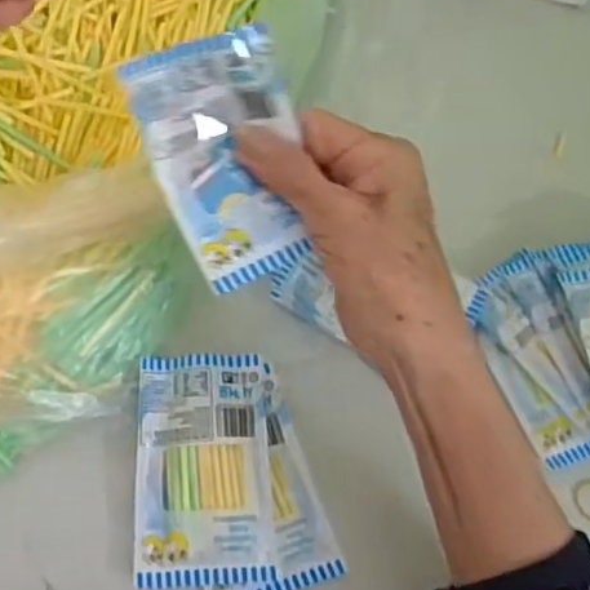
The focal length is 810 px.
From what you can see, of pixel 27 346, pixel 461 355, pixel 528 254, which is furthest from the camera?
pixel 528 254

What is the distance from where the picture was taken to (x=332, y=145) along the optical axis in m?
0.338

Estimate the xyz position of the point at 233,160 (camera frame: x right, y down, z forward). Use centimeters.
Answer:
(-2.7, -5.8, 34.4)

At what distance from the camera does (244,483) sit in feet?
1.308

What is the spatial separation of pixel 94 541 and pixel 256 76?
22.9 cm

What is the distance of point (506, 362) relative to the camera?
45.5 cm

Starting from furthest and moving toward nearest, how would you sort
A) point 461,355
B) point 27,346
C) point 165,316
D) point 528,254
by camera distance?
1. point 528,254
2. point 165,316
3. point 27,346
4. point 461,355

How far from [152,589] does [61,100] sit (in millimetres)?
252

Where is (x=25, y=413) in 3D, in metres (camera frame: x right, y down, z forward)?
(-0.125, 0.054, 0.372)

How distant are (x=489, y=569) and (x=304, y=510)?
0.104 meters

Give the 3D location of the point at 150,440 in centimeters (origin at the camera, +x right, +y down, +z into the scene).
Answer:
(-7.1, 7.0, 40.1)

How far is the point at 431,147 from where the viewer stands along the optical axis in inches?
20.13

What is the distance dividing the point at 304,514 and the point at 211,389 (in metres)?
0.074

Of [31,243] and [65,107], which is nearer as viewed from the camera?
[31,243]

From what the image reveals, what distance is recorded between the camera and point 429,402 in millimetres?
333

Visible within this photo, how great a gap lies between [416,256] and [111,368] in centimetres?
17.0

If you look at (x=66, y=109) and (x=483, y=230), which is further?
(x=483, y=230)

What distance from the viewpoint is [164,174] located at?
0.333m

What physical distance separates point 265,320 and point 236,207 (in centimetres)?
12.1

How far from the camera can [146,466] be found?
39.8 cm

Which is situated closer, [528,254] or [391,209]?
[391,209]

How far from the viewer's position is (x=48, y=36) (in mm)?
431

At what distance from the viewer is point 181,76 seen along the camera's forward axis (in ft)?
1.059
